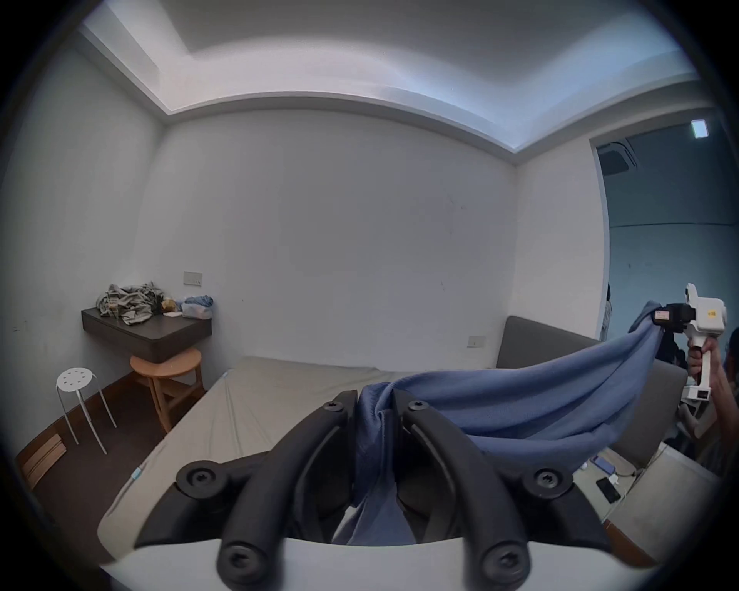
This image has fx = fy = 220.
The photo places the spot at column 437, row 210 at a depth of 1.46m.
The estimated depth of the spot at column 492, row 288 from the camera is 1.59m.
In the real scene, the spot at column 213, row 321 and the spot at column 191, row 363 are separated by 0.49m, point to point.
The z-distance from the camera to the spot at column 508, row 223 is 1.56m.
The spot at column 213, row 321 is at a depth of 1.31m.
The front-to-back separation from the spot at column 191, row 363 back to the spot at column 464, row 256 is 0.64m.
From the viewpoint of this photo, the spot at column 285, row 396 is 1.00m away.
